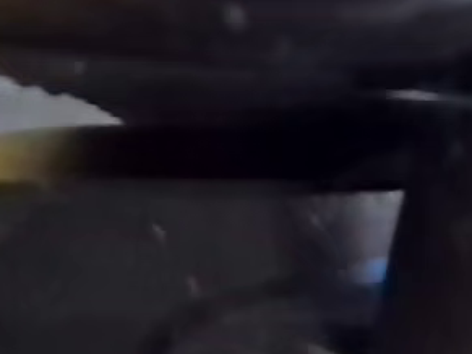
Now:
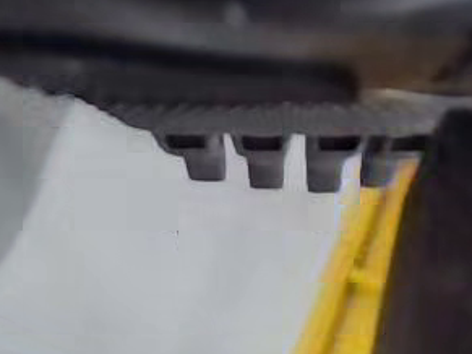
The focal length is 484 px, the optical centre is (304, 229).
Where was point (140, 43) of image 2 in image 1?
on the gripper
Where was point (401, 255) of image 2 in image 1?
on the gripper
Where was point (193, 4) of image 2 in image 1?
on the gripper
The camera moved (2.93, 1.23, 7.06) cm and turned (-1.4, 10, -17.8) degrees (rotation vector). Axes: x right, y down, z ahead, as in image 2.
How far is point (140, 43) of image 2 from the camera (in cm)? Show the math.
Match in image 1: it moves with the camera, so can't triangulate
Depth by eye ≈ 5.2 cm
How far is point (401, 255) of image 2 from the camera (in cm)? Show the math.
Match in image 1: it moves with the camera, so can't triangulate
Depth by eye ≈ 6.1 cm
